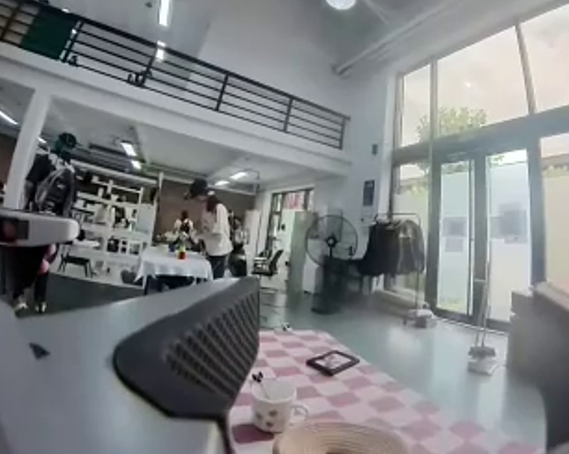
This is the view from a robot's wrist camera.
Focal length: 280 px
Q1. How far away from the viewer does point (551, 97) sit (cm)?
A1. Point (551, 97) sits about 200.0 centimeters away.

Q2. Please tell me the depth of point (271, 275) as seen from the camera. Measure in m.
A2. Close to 6.486 meters.

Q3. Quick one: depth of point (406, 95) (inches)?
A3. Approximately 173.5 inches.

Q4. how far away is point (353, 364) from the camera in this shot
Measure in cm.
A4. It's about 93.9 centimeters away.

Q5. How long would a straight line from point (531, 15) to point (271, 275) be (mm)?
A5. It's about 6813 millimeters.

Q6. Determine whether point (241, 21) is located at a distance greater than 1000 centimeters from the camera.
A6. no

